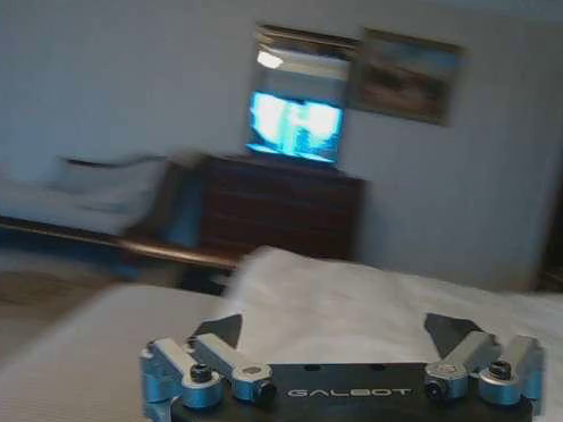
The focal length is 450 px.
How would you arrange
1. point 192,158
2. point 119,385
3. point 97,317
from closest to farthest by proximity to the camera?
point 119,385
point 97,317
point 192,158

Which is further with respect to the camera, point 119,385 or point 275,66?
point 275,66

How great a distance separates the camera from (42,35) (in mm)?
3520

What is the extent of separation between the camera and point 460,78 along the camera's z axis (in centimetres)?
338.8

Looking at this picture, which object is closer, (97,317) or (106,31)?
(97,317)

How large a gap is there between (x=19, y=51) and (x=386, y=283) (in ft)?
11.286

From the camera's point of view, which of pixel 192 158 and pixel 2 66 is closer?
pixel 192 158

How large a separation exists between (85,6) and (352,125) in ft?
7.203

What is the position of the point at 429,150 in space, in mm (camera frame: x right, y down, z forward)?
(1172, -480, 3472)

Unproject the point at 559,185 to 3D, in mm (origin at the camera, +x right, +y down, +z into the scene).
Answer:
(2172, -202, 3348)

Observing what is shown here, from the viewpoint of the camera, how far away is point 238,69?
3.472 m

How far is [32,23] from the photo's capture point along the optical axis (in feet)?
11.526

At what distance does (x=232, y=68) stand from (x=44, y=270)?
1.925 meters

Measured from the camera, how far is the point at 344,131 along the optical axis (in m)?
3.487

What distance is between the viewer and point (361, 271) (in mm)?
1565

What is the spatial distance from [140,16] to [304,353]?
10.842 feet

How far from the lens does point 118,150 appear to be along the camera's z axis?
360.1 centimetres

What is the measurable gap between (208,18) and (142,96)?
0.778 m

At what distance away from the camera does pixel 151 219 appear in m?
2.954

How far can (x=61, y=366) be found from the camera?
1.047m

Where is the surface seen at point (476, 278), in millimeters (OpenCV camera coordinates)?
(1610, 558, 3578)

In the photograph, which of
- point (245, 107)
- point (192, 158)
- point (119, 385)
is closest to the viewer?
point (119, 385)

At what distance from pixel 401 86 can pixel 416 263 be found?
1415mm
